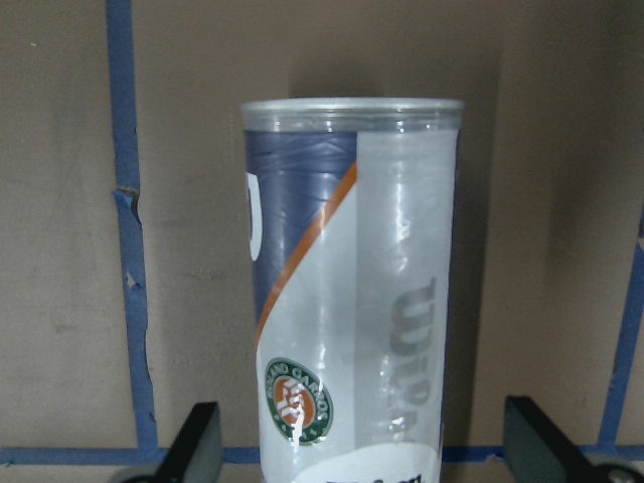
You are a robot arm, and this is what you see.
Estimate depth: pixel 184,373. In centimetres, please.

22.4 cm

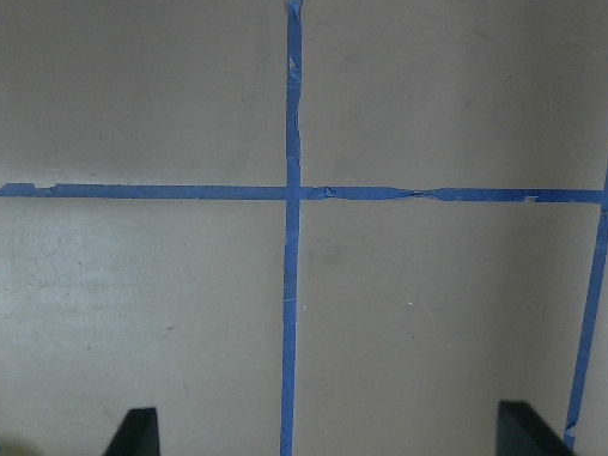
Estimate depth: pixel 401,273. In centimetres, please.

43.2 cm

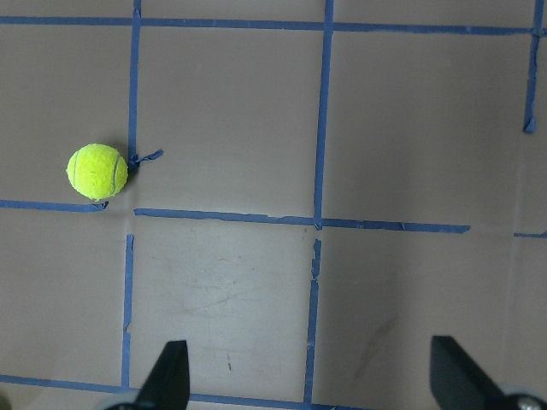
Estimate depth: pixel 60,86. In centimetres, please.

50.8 cm

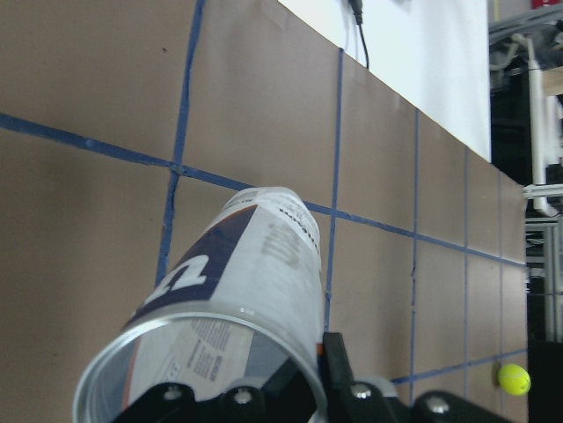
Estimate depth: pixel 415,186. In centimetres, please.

72.2 cm

